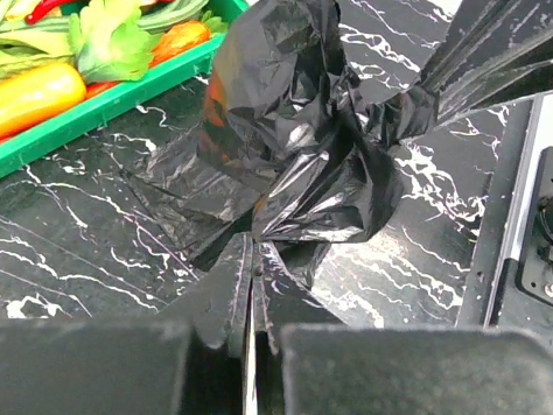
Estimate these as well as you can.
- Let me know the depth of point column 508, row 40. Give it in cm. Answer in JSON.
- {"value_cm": 13.7}
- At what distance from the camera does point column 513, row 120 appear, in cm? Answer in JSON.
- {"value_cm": 59.9}
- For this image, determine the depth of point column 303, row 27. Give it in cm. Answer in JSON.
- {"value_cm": 16.6}
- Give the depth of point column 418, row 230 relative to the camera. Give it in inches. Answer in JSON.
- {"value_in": 20.0}
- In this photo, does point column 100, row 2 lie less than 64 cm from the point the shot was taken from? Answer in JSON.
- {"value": true}
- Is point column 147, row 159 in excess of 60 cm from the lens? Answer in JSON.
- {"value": false}
